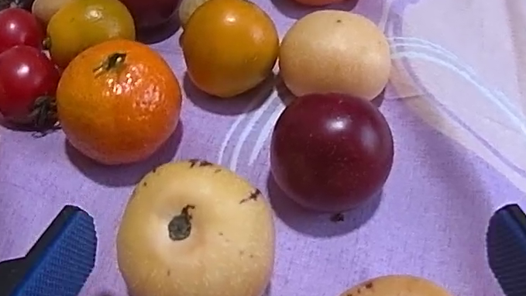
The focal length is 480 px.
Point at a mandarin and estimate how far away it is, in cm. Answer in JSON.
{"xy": [118, 94], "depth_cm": 14.8}
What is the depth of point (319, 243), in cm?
14.9
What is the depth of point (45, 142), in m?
0.17
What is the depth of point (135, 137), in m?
0.15
